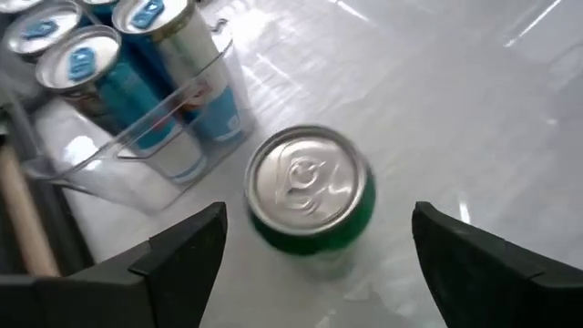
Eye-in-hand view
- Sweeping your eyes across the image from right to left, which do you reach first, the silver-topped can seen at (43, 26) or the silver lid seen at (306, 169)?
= the silver lid
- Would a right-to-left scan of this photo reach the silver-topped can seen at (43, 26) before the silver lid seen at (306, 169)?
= no
